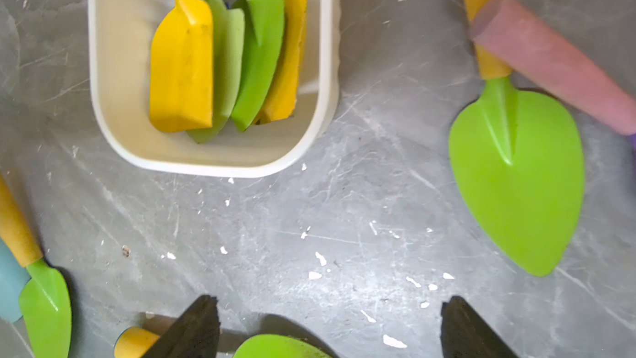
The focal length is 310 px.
If the gripper moved a little to the left in this view, would it get closer to the yellow handle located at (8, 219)?
yes
Trimming one side off the image so that the yellow handle stays in, which side goes, the right or left?
right
